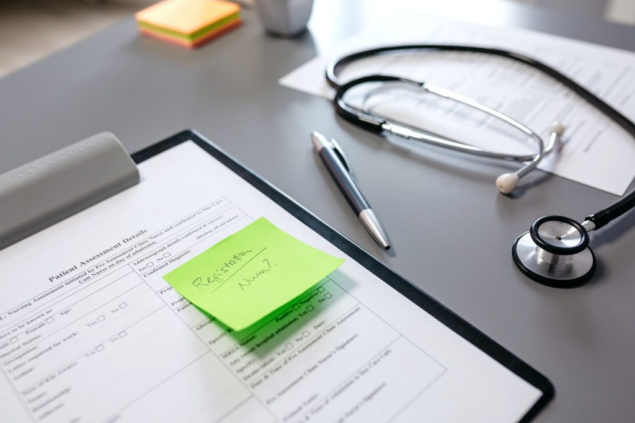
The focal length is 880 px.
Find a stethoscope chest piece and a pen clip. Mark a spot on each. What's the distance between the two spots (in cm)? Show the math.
Stethoscope chest piece: at (555, 252), depth ≈ 51.2 cm
Pen clip: at (341, 155), depth ≈ 61.8 cm
Difference in the image plane ≈ 13.7 cm
Depth difference = 61.8 - 51.2 = 10.6 cm
Distance = √(difference in the image plane² + depth difference²) = √(13.7² + 10.6²) = 17.3 cm
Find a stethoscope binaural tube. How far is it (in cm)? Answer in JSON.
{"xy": [442, 141], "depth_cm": 62.0}
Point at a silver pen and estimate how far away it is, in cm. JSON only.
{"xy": [349, 185], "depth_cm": 58.8}
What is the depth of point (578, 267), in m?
0.528
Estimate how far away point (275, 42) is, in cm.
80.1
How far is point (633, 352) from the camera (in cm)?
48.5
